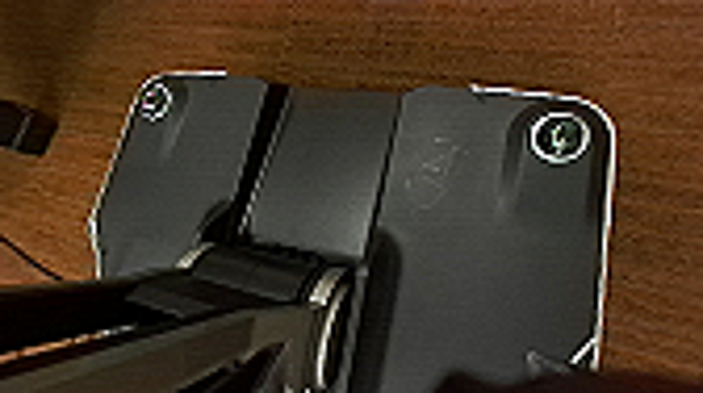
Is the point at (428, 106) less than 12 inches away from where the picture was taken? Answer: no
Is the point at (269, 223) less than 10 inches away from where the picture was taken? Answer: no
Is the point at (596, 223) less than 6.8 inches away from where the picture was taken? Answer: no
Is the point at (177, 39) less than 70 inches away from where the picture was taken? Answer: yes
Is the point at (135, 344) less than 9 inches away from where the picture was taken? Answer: yes
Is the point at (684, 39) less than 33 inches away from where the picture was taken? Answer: yes
